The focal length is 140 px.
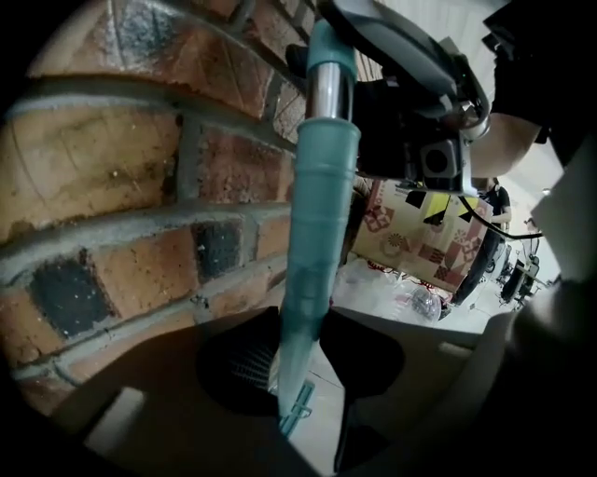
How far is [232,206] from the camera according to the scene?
0.304 feet

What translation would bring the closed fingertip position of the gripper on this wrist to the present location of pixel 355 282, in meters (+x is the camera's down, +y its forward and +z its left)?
(0.119, 0.397, -0.216)

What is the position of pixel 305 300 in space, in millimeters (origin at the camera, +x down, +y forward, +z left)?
(35, 75, -4)

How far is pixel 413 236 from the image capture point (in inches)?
13.64

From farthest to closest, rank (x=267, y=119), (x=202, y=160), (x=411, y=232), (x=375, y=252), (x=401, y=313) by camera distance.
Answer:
1. (x=401, y=313)
2. (x=375, y=252)
3. (x=411, y=232)
4. (x=267, y=119)
5. (x=202, y=160)

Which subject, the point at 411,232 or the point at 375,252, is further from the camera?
the point at 375,252

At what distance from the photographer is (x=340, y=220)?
0.213ft

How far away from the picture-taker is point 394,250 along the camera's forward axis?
0.385m

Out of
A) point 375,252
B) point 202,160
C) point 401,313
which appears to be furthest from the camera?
point 401,313

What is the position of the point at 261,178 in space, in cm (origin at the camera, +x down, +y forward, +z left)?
(-4.8, 10.5, 2.9)

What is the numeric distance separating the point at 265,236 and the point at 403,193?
0.408m

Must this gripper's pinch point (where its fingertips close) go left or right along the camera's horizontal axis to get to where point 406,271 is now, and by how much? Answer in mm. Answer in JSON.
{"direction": "right", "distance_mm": 338}

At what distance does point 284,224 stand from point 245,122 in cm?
10.3

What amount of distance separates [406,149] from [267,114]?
0.121m

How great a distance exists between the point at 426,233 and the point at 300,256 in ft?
1.483

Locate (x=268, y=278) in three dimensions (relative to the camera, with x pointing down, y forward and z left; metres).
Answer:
(0.048, 0.164, 0.036)

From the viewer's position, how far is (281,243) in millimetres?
165

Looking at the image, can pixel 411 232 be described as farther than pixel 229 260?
Yes

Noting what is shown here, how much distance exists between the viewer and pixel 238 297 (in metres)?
0.128

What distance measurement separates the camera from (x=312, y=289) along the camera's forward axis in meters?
0.073

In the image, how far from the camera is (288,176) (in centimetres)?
13.2

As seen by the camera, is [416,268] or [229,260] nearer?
[229,260]

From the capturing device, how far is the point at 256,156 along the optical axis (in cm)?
9.3

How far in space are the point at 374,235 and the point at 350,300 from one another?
291 millimetres

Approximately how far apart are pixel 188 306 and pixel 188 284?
0.020 metres

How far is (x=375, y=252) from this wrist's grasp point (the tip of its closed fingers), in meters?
0.390

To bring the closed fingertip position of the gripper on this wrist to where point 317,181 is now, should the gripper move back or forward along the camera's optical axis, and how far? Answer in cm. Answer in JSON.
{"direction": "back", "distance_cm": 5.0}
